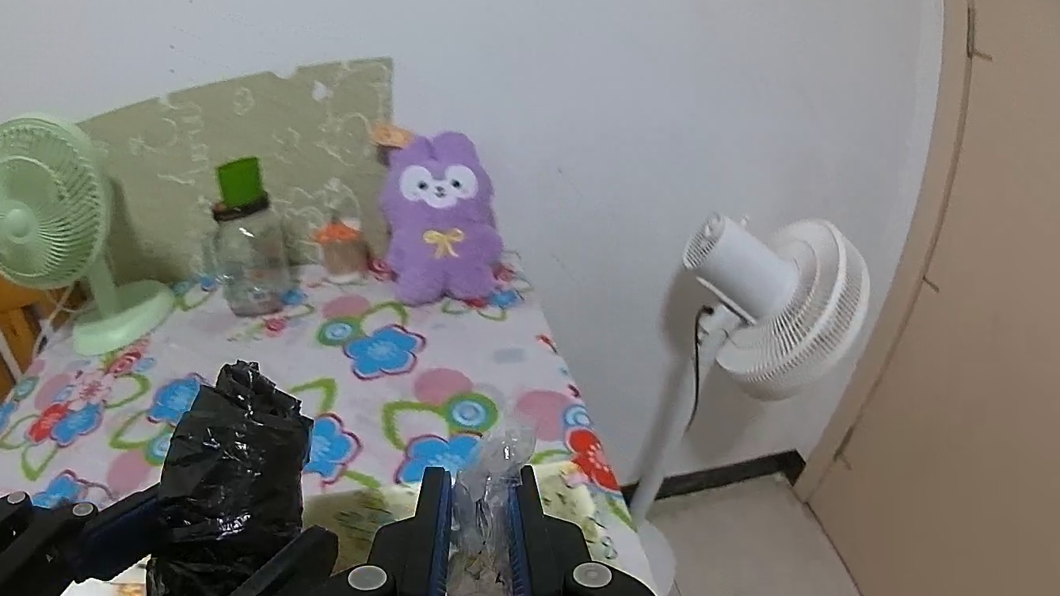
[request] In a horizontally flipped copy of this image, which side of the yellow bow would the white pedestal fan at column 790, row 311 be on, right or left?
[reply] Left.
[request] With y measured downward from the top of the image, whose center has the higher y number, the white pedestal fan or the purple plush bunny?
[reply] The white pedestal fan.
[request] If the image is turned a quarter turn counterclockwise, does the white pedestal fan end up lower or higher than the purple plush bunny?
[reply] Higher.
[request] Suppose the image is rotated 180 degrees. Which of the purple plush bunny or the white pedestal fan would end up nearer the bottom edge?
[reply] The purple plush bunny.
